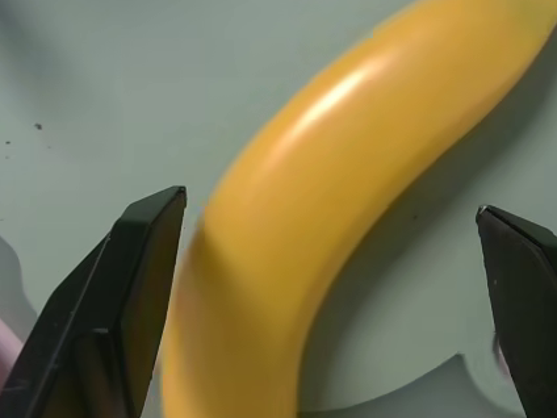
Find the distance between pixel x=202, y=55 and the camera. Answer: 159 millimeters
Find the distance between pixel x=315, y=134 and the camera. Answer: 119 millimeters
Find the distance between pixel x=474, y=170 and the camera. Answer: 138 millimeters
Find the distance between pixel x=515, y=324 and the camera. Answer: 104 millimeters
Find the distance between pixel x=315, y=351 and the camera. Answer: 156 millimeters
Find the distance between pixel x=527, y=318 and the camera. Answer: 99 millimeters
